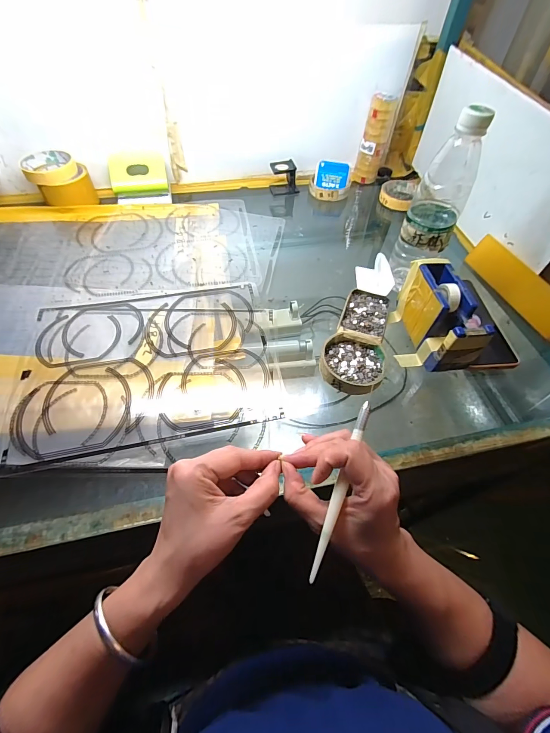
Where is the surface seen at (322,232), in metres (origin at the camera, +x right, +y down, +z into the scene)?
(0.123, -0.348, 0.853)

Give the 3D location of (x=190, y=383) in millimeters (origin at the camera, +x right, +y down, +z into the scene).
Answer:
(-99, 20, 384)

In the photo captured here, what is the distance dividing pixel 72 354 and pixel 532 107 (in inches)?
27.61

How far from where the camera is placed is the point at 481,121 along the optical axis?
345 mm

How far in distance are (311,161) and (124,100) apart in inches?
14.46

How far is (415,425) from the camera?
22.68 inches

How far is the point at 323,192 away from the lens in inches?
26.15

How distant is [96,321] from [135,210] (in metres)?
0.275

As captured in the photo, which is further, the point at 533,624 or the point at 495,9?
the point at 533,624

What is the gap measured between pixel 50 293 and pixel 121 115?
360mm

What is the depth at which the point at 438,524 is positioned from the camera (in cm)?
109.8

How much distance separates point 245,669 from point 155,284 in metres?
0.509

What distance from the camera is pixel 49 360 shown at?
15.89 inches

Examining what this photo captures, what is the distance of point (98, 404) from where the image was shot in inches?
14.52

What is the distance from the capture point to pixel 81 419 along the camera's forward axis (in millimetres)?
360

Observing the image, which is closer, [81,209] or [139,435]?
[139,435]

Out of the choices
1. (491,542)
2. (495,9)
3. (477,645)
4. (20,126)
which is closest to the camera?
(477,645)

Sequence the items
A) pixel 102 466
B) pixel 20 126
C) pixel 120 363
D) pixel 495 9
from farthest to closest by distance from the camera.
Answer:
1. pixel 495 9
2. pixel 20 126
3. pixel 120 363
4. pixel 102 466

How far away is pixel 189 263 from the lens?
51.7cm

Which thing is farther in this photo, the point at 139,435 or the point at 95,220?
the point at 95,220

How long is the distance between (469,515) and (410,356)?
91.2 centimetres

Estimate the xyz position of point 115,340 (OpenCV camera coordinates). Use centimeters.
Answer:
(-20.6, -3.4, 42.5)

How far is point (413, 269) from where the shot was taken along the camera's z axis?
43.7 cm
